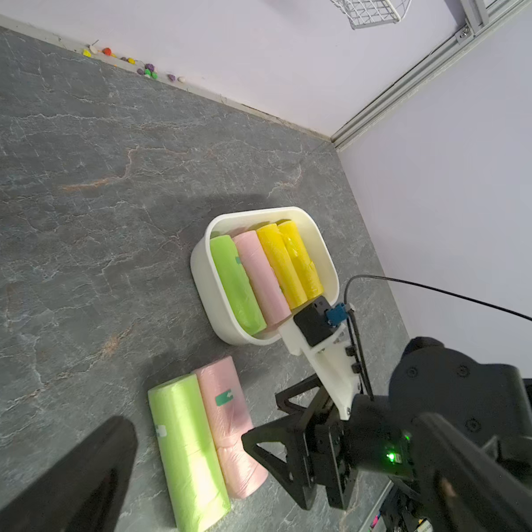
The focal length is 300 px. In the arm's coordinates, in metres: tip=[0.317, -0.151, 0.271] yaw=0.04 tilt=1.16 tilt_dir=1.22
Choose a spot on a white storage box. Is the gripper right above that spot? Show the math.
White storage box: pixel (230, 224)
Where the gripper would land: (75, 448)
Offset right in the picture ≈ 0.101 m
Offset up in the picture ≈ 0.240 m
Picture right, in the arm's axes = (cos(yaw), sin(yaw)) = (cos(0.04), sin(0.04)) = (0.999, 0.040)
Picture up, in the arm's axes = (-sin(yaw), cos(yaw)) = (-0.040, 0.999)
Move = offset right × picture right + offset up × picture up = 0.101 × (0.999, 0.040) + 0.240 × (-0.040, 0.999) = (0.091, 0.244) m
New position = tip + move = (0.317, -0.151) + (0.091, 0.244) = (0.408, 0.093) m
Distance to move = √(0.091² + 0.244²) = 0.260 m
Lined up (within 0.02 m)? 0.260 ≥ 0.02, so no
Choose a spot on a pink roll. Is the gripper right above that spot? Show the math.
Pink roll: pixel (227, 412)
Where the gripper would land: (75, 448)
Offset right in the picture ≈ 0.129 m
Offset up in the picture ≈ 0.031 m
Picture right, in the arm's axes = (cos(yaw), sin(yaw)) = (cos(0.04), sin(0.04)) = (0.999, 0.040)
Picture up, in the arm's axes = (-sin(yaw), cos(yaw)) = (-0.040, 0.999)
Move = offset right × picture right + offset up × picture up = 0.129 × (0.999, 0.040) + 0.031 × (-0.040, 0.999) = (0.128, 0.036) m
New position = tip + move = (0.317, -0.151) + (0.128, 0.036) = (0.445, -0.115) m
Distance to move = √(0.128² + 0.036²) = 0.133 m
Lined up (within 0.02 m)? 0.133 ≥ 0.02, so no
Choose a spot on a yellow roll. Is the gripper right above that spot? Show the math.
Yellow roll: pixel (269, 233)
Where the gripper would land: (75, 448)
Offset right in the picture ≈ 0.166 m
Offset up in the picture ≈ 0.256 m
Picture right, in the arm's axes = (cos(yaw), sin(yaw)) = (cos(0.04), sin(0.04)) = (0.999, 0.040)
Picture up, in the arm's axes = (-sin(yaw), cos(yaw)) = (-0.040, 0.999)
Move = offset right × picture right + offset up × picture up = 0.166 × (0.999, 0.040) + 0.256 × (-0.040, 0.999) = (0.156, 0.262) m
New position = tip + move = (0.317, -0.151) + (0.156, 0.262) = (0.473, 0.111) m
Distance to move = √(0.156² + 0.262²) = 0.305 m
Lined up (within 0.02 m)? 0.305 ≥ 0.02, so no
